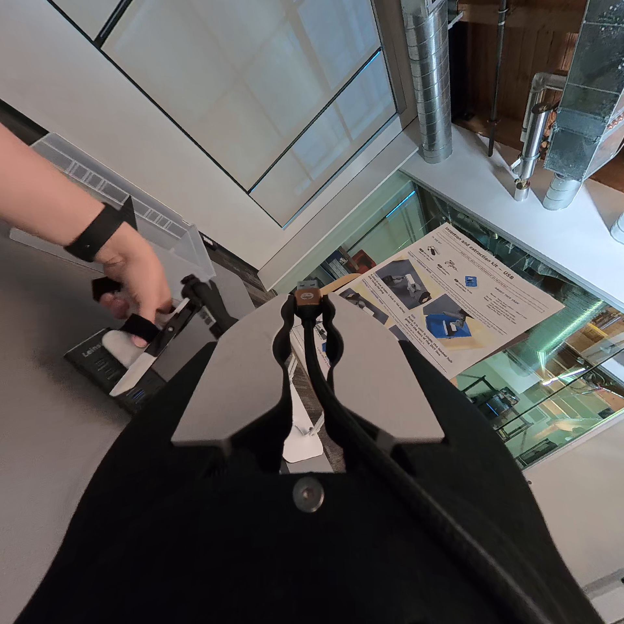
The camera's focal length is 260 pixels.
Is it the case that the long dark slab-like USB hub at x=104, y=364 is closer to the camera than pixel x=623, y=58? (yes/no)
yes

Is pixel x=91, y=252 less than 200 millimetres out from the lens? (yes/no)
no

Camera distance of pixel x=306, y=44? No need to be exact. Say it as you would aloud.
two thousand four hundred seven millimetres

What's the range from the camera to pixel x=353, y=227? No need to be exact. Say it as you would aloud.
three thousand seven hundred sixty millimetres

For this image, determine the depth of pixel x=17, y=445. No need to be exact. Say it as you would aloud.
two hundred thirty-five millimetres

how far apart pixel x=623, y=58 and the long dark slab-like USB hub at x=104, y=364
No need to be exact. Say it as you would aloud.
two thousand four hundred sixty-eight millimetres

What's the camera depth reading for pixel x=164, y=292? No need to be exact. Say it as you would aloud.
three hundred forty-six millimetres

